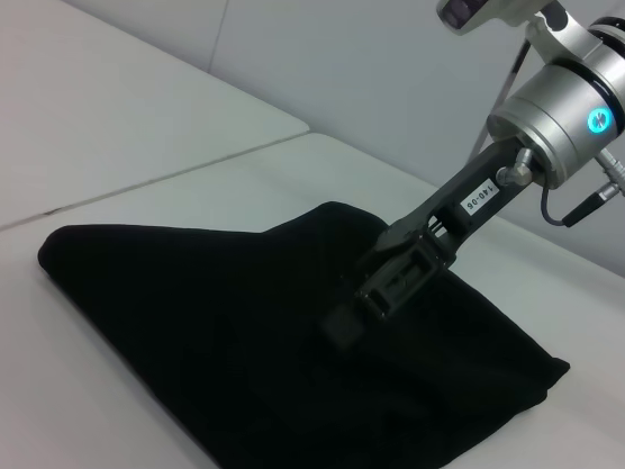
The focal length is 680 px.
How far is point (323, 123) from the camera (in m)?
0.92
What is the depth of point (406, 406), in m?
0.43
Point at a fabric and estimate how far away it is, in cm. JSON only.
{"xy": [210, 314], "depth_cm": 45.6}
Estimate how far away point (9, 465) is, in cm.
30.6
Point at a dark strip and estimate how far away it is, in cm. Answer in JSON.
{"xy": [577, 68], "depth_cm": 41.9}
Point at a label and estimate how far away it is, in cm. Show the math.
Location: (487, 190)
Edge pixels: (465, 210), (494, 184)
Apparent size = √((494 − 465)² + (210 − 184)²) = 39 px
Real size ≈ 2.4 cm
Distance from the camera = focal length × real size ÷ apparent size = 680 × 2.4 ÷ 39 = 41.8 cm
